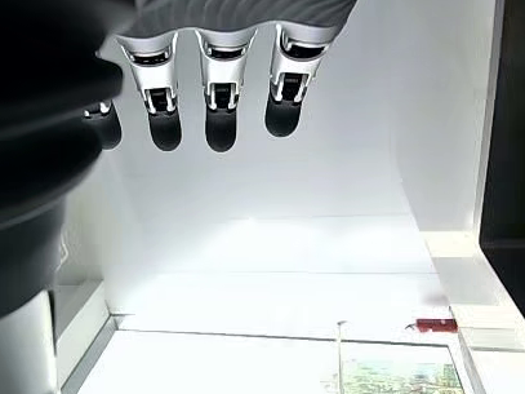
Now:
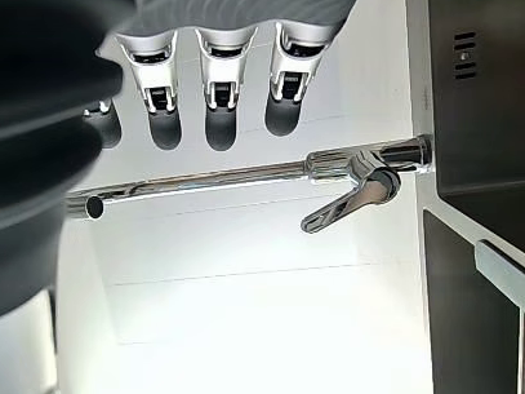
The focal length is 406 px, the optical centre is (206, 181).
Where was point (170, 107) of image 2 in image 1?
on the gripper
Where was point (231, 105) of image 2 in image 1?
on the gripper
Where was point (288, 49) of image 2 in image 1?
on the gripper
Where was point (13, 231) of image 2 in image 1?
on the gripper
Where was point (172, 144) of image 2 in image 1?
on the gripper
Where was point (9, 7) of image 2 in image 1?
on the gripper
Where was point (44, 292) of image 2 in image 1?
on the gripper
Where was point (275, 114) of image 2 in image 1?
on the gripper
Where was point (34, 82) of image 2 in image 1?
on the gripper
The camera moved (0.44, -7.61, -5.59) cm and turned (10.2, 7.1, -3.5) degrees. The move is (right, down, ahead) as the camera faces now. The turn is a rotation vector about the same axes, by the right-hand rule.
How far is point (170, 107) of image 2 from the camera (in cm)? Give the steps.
In image 1: it moves with the camera, so can't triangulate
Depth by eye: about 18.9 cm
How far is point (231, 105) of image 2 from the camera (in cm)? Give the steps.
In image 1: it moves with the camera, so can't triangulate
Depth by eye: about 17.5 cm
